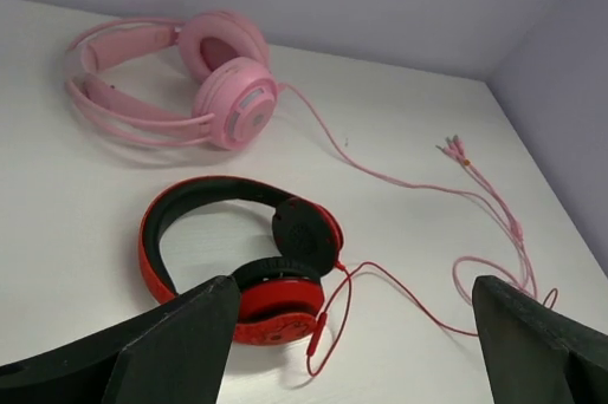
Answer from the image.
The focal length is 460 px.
Question: camera to the red ear cup at (305, 232) distance pls
Answer: 46.6cm

Question: camera to the pink headphones distance pls
Answer: 52.4cm

Question: In the real world, how wide is the pink headphones?
Answer: 18.6cm

